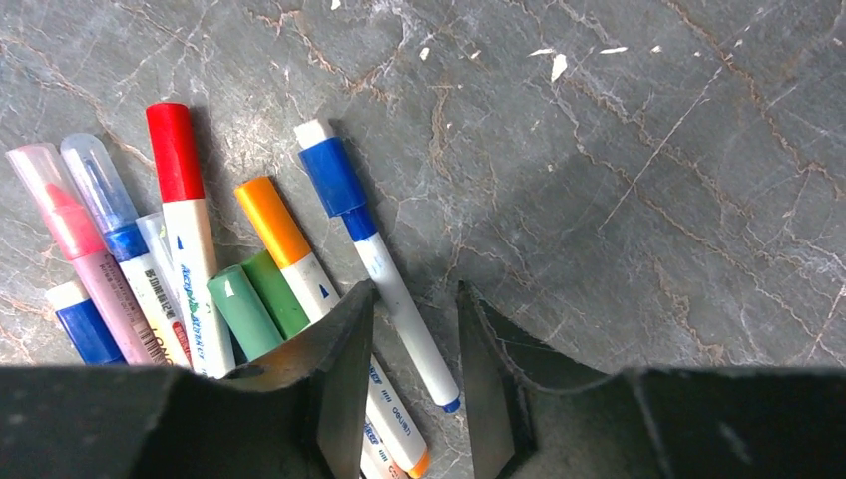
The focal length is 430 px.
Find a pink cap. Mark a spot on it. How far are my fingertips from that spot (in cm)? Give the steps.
Where the fingertips would meet: at (416, 289), depth ≈ 15.0 cm
Pink cap: at (42, 174), depth ≈ 13.9 cm
Forward = object depth − fingertip depth = 13.9 − 15.0 = -1.1 cm
Right of the fingertips ≈ -12.2 cm
Down from the fingertips ≈ -3.9 cm
Straight-line distance = √(forward² + right² + down²) = √((-1.1)² + (-12.2)² + (-3.9)²) = 12.9 cm
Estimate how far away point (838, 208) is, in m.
0.14
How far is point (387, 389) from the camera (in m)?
0.16
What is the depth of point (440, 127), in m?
0.14
